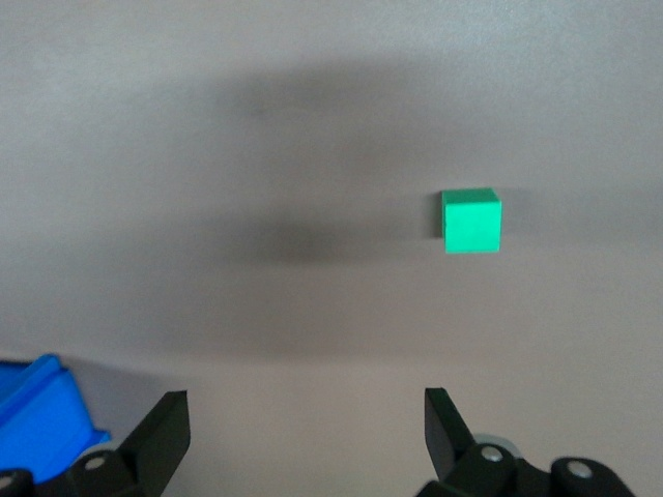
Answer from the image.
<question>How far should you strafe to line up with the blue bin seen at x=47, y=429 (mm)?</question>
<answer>288 millimeters to the left.</answer>
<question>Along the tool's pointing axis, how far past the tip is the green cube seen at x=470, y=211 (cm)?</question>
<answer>That'd be 10.7 centimeters.</answer>
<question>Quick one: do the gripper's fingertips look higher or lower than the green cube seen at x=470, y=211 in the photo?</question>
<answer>In the photo, the gripper's fingertips appear lower than the green cube seen at x=470, y=211.</answer>
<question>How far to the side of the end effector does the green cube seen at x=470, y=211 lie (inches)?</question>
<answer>I'd say 4.0 inches to the right.</answer>
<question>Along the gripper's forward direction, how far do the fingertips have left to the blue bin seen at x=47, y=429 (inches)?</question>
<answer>About 9.4 inches, forward only.</answer>
